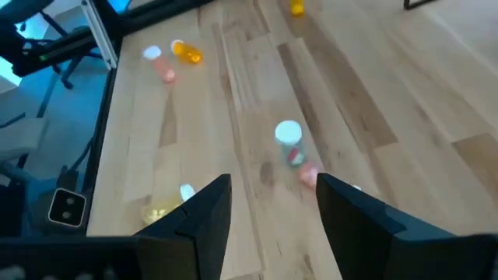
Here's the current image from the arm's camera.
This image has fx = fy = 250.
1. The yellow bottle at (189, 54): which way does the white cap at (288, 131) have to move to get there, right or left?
Left.
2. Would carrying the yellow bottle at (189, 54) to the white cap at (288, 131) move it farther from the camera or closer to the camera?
Closer.
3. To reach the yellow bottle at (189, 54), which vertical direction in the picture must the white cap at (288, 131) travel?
Up.
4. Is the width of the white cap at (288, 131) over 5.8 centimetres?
No.
